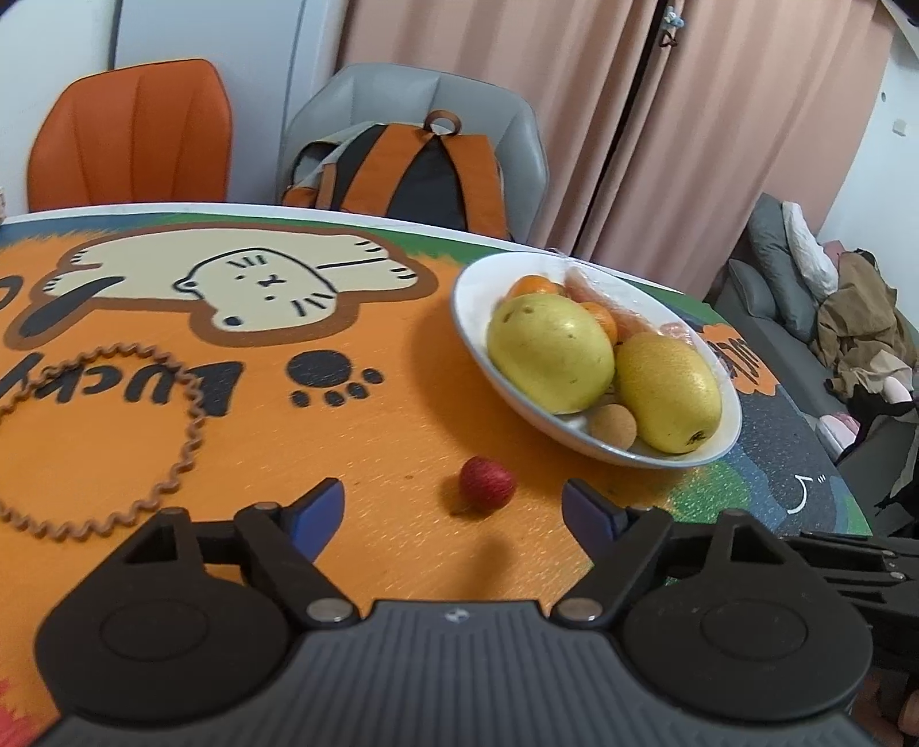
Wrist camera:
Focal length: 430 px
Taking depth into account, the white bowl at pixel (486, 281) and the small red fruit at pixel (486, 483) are 15.1 centimetres apart.
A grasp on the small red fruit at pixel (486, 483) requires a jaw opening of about 2.4 centimetres.
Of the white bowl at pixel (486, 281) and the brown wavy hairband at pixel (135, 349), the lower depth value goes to the brown wavy hairband.
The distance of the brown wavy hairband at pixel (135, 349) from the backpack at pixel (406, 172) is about 52.0 centimetres.
